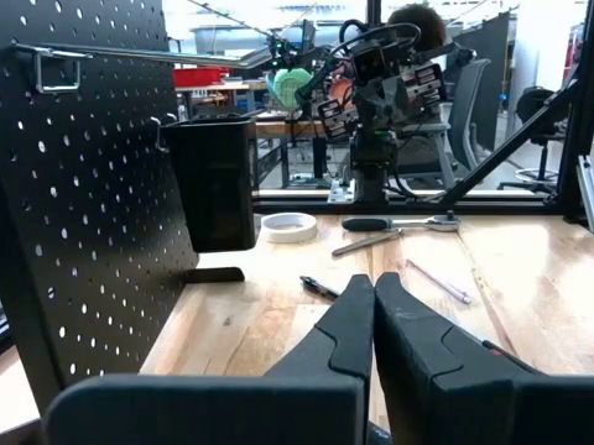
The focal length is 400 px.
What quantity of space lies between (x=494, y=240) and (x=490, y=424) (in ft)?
2.062

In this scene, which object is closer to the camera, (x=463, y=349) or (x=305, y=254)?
(x=463, y=349)

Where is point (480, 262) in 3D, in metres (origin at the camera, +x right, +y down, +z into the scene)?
(0.255, 0.056, 0.532)

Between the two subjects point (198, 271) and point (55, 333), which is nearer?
point (55, 333)

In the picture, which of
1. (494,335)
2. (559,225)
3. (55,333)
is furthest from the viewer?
(559,225)

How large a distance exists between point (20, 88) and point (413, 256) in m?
0.477

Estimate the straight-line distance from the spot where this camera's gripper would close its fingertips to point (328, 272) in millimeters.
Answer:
429

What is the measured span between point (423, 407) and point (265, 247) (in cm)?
56.9

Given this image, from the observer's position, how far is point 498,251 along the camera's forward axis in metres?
0.563

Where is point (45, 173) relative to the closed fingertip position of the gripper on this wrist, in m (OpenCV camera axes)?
(-0.161, -0.047, 0.129)

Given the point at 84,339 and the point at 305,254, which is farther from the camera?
the point at 305,254

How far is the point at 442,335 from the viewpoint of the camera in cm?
6.9

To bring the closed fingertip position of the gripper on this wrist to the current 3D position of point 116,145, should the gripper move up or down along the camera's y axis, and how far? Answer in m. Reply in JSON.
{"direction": "up", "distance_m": 0.080}

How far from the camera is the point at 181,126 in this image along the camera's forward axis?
386mm

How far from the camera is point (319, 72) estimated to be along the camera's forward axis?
576 mm

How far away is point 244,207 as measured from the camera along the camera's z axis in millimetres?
417

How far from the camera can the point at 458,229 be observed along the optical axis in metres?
0.652

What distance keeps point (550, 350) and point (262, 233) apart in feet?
1.459

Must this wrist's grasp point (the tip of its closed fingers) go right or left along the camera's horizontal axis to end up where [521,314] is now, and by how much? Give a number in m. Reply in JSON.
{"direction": "right", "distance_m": 0.222}

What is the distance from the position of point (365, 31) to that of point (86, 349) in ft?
1.752

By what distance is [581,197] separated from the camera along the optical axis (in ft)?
2.169

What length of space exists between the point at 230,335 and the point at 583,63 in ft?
2.230

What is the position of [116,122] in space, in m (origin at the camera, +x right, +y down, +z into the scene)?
(-0.139, -0.077, 0.326)

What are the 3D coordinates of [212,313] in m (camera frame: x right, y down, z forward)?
(-0.094, 0.102, 0.460)

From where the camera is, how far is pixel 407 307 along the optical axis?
0.270 feet

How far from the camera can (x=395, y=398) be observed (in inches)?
3.10

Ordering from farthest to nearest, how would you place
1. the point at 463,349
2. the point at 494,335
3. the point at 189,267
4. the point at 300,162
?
the point at 300,162
the point at 189,267
the point at 494,335
the point at 463,349
